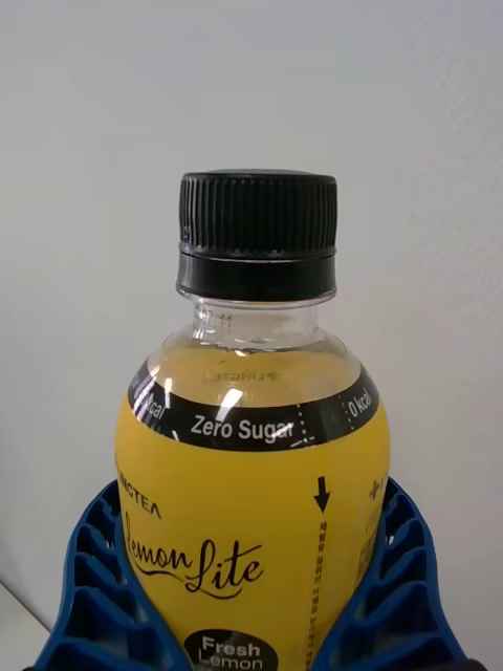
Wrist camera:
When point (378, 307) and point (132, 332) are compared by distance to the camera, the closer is point (378, 307).
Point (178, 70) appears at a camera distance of 25.8 centimetres.
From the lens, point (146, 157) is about 28.7 centimetres away.
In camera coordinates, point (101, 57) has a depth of 28.1 centimetres.
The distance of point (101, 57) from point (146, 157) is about 7.4 centimetres.
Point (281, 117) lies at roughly 23.9 centimetres from the camera.
